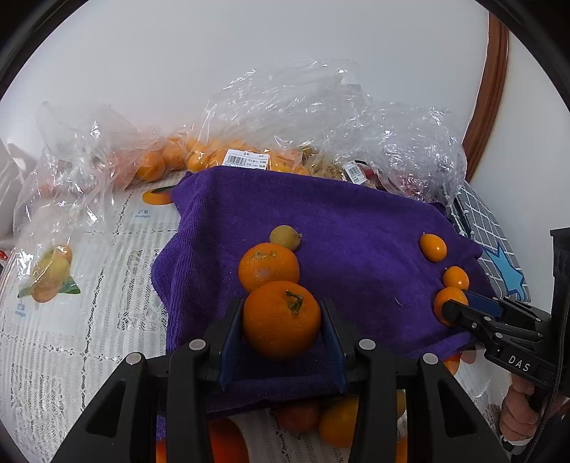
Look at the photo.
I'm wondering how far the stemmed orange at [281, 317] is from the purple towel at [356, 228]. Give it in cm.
Roughly 18 centimetres
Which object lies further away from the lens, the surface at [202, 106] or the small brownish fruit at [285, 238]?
The surface at [202, 106]
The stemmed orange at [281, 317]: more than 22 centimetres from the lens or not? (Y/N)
N
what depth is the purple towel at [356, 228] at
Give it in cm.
Roughly 24 centimetres
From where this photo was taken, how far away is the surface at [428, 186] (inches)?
Roughly 12 inches
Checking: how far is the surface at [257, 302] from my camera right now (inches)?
Roughly 4 inches
